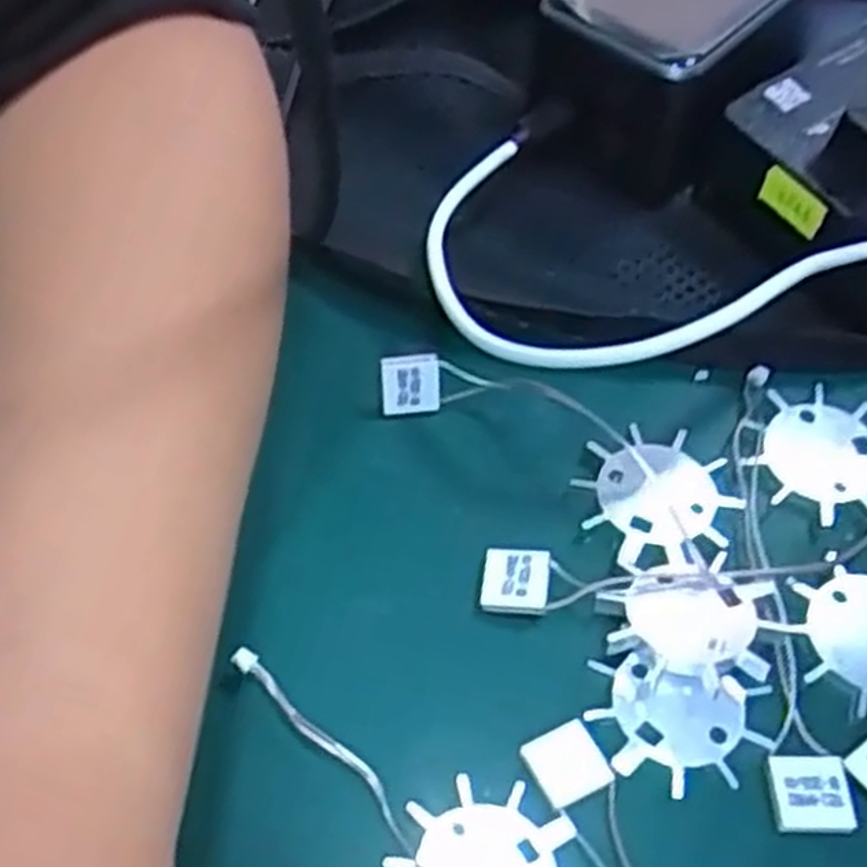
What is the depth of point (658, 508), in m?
0.267
